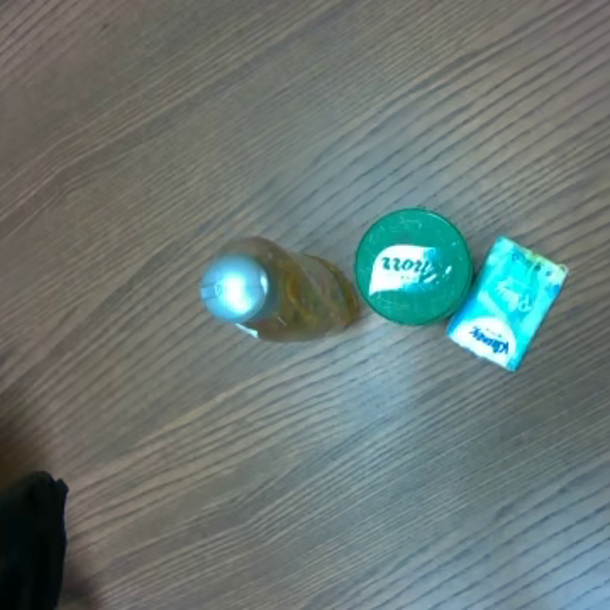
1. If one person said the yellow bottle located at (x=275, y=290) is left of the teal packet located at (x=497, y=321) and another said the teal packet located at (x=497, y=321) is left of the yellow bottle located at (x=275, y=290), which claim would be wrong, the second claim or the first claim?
the second claim
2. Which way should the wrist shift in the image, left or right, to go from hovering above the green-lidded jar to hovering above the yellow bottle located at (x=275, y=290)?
left
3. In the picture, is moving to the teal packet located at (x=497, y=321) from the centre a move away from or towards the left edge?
away from
